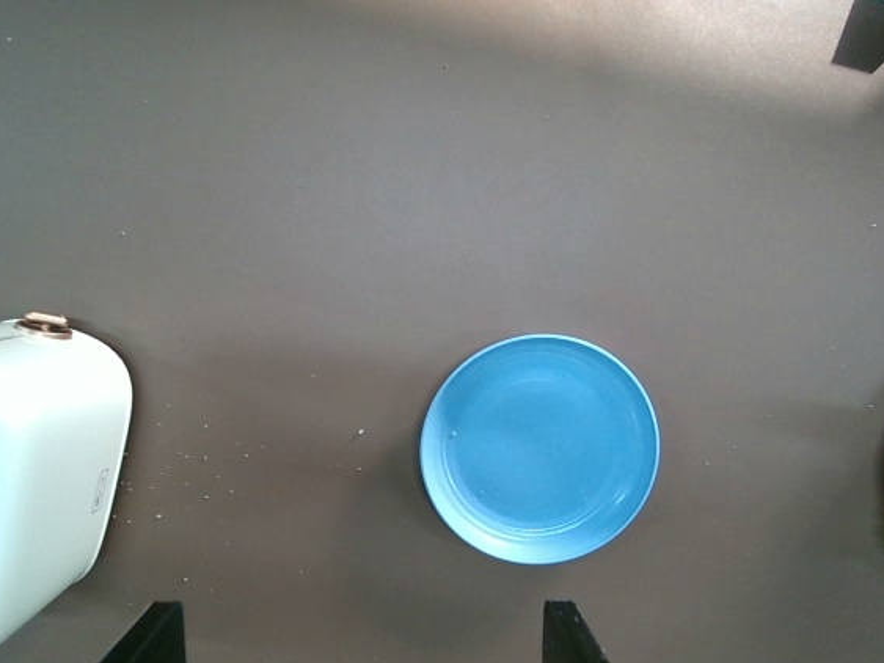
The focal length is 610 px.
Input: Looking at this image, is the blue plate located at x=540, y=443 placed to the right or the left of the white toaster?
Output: right
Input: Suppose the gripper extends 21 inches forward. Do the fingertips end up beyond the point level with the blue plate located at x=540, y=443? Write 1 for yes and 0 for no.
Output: 1
